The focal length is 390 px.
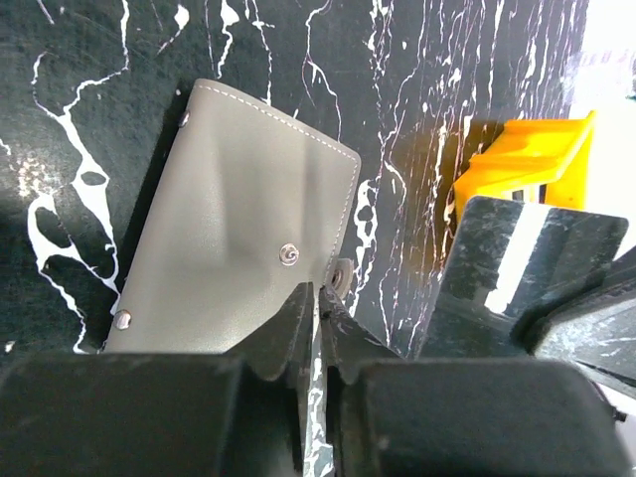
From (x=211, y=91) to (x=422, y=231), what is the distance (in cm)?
21.4

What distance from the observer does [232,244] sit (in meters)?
0.154

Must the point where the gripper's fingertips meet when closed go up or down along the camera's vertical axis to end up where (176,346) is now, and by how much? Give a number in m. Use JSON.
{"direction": "down", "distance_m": 0.020}

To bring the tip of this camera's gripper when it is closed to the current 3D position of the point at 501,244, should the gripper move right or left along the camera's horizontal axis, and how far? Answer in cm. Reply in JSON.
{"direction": "right", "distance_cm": 5.4}

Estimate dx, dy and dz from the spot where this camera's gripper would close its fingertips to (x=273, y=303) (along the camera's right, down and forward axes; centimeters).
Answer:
(-1.8, 0.8, 2.4)

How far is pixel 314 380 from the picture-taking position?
100mm

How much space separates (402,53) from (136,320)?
218mm

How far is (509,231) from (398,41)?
0.178m

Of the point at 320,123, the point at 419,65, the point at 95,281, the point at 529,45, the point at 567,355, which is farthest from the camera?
the point at 529,45

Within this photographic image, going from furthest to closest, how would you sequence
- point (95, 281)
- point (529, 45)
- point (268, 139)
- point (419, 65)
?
point (529, 45)
point (419, 65)
point (268, 139)
point (95, 281)

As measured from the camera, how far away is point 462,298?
0.380 ft

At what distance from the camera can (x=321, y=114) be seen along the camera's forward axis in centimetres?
20.0

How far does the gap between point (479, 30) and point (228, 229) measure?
299 mm

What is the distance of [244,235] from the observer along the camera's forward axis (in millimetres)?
157

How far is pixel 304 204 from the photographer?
175mm

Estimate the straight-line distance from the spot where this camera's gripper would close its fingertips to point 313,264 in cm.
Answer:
3.8

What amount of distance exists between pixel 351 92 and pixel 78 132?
14.1 cm

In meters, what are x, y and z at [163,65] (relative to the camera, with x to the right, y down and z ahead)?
(-0.055, -0.063, 0.136)

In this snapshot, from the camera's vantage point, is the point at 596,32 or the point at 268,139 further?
the point at 596,32

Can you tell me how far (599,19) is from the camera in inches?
23.42

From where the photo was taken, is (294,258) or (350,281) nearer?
(294,258)

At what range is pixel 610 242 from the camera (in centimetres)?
10.8

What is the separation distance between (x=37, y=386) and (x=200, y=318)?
122 millimetres

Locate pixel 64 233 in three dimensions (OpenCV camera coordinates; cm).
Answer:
(-8.1, -0.3, 12.2)

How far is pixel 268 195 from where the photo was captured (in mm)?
161

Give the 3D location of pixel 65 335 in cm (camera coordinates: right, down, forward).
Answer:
(-8.5, 3.1, 12.8)
